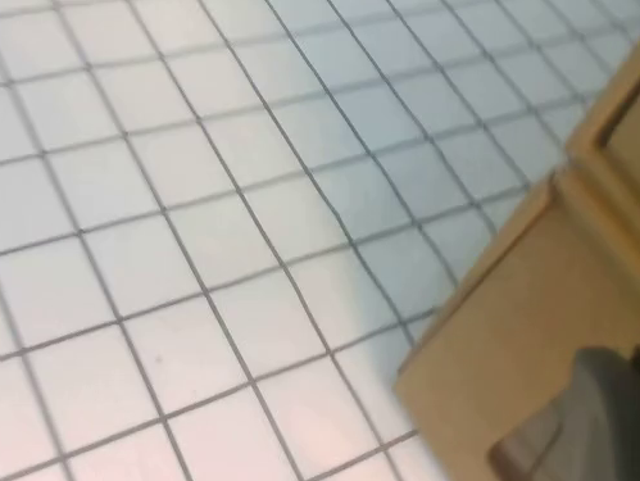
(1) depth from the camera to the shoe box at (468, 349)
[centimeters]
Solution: The shoe box at (468, 349) sits about 29.5 centimeters away.
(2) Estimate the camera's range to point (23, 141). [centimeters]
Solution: Roughly 40.5 centimeters.
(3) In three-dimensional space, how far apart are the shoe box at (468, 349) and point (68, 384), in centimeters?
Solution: About 17.1 centimeters apart.
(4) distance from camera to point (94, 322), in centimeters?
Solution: It's 35.5 centimeters away.
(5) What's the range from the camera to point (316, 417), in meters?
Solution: I'd say 0.355 meters.
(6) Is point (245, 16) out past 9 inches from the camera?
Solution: yes
